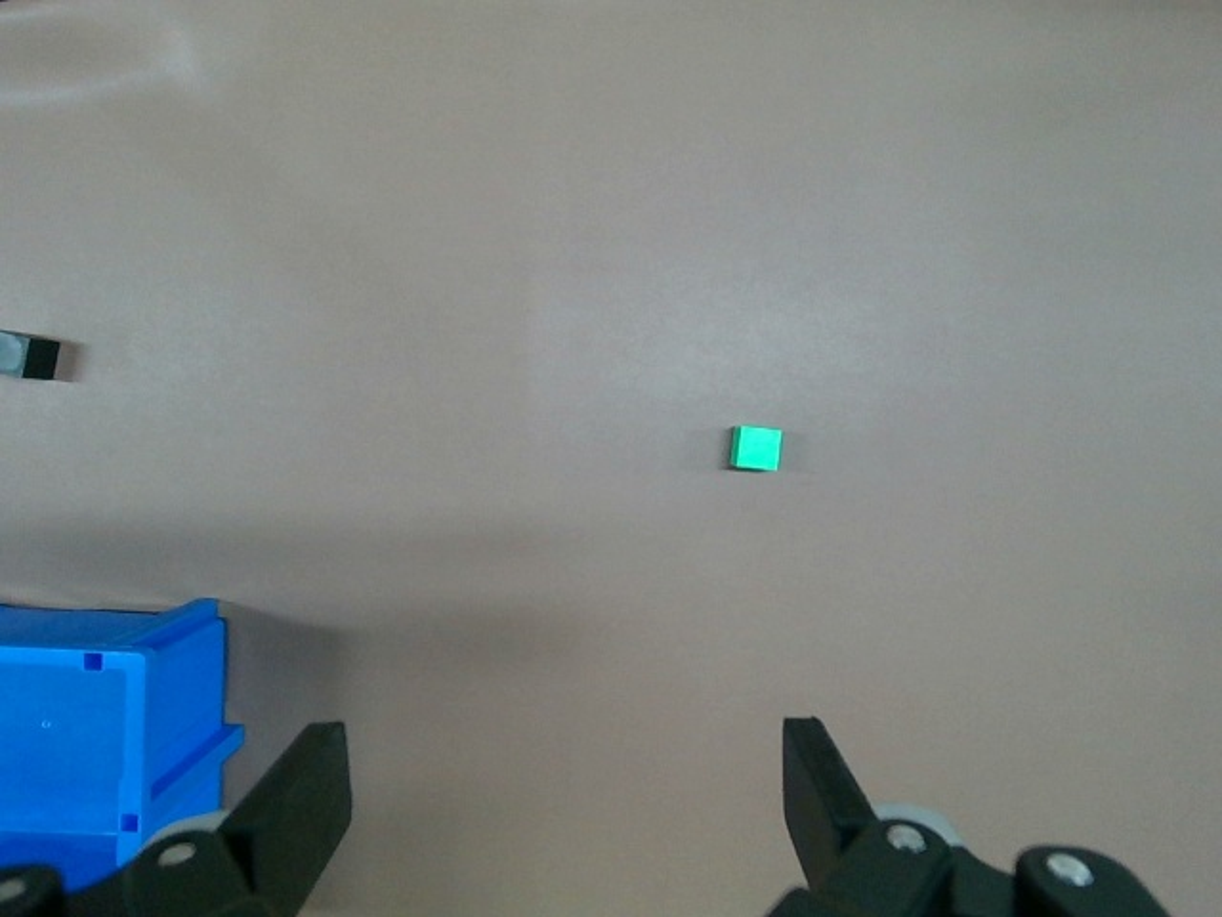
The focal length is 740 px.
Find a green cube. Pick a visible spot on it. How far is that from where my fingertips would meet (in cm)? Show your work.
Where the fingertips would meet: at (567, 730), depth ≈ 16.4 cm
Green cube: at (757, 444), depth ≈ 63.0 cm
Forward = object depth − fingertip depth = 63.0 − 16.4 = 46.6 cm
Right of the fingertips ≈ 13.1 cm
Down from the fingertips ≈ -7.4 cm
Total distance = √(forward² + right² + down²) = √(46.6² + 13.1² + (-7.4)²) = 49.0 cm
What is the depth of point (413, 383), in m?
0.657
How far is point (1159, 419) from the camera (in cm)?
65.8
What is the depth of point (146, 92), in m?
0.645
